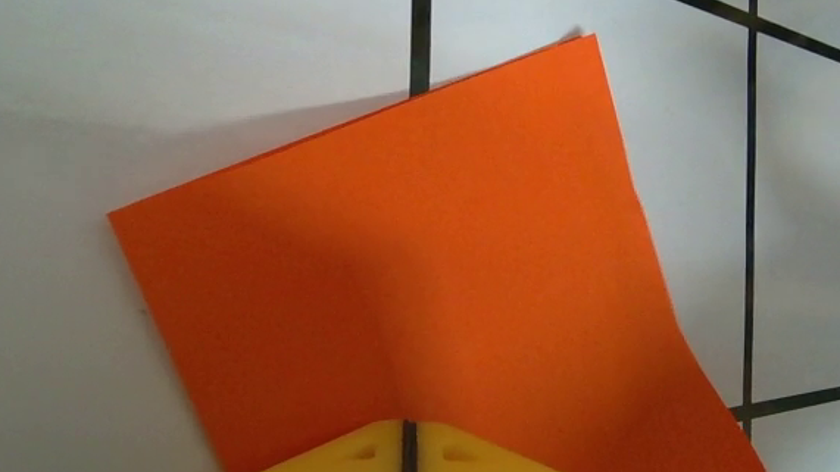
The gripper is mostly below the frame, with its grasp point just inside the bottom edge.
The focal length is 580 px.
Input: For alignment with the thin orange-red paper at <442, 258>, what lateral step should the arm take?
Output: 5 mm to the right
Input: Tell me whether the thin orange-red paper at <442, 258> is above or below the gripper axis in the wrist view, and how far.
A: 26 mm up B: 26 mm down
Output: A: 26 mm up
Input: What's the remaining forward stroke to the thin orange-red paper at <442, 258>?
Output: 17 mm
